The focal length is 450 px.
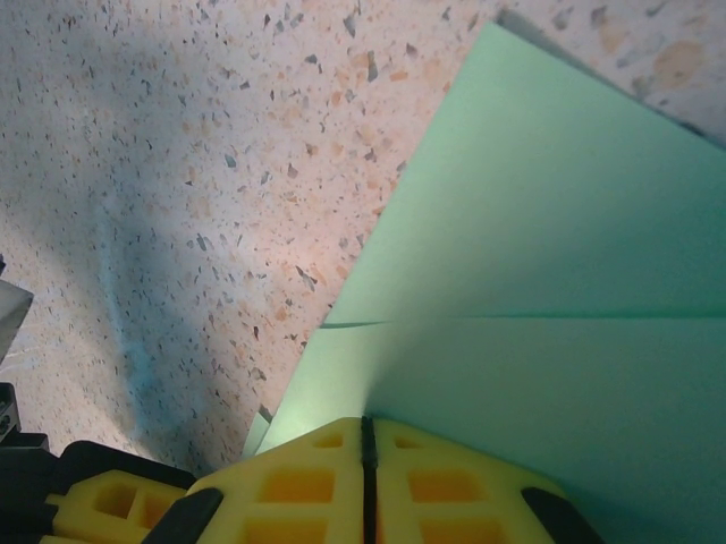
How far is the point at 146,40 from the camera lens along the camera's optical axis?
11.6cm

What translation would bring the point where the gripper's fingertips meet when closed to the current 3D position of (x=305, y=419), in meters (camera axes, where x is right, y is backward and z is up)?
(-0.015, -0.013, 0.000)

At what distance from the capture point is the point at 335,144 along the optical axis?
0.275 ft

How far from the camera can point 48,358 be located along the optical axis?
24.5 centimetres

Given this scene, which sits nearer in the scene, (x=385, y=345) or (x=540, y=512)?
(x=540, y=512)

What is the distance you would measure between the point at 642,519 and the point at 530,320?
0.104 ft

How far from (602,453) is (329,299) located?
5.5 centimetres

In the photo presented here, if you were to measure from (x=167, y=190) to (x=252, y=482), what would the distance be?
0.091 metres

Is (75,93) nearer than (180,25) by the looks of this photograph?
No

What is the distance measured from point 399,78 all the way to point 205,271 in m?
0.076

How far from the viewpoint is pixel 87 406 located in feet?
0.710

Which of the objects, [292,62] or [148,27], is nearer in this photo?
[292,62]

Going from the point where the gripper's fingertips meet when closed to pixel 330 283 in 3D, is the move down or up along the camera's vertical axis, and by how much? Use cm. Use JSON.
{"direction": "up", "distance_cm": 3.3}

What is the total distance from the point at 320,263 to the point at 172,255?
61 mm

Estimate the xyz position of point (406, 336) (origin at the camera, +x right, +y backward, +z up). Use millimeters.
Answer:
(8, -82, -11)

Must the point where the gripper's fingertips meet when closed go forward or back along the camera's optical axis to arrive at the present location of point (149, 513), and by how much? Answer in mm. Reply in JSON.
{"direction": "forward", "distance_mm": 33}

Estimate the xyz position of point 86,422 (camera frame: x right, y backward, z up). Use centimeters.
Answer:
(-14.1, -22.3, -7.4)

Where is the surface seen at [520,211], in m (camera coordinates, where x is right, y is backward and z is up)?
(0.022, -0.064, 0.009)

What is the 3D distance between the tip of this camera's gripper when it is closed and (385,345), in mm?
23

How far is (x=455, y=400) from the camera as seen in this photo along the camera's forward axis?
0.078 meters

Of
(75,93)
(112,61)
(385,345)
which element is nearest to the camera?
(385,345)

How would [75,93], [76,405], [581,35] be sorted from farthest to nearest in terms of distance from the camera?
[76,405], [75,93], [581,35]

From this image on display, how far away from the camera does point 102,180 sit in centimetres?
15.1

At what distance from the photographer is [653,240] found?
0.178 ft

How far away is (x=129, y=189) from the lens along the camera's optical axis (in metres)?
0.140

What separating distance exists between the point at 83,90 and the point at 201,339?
9.4 cm

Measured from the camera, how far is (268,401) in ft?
0.381
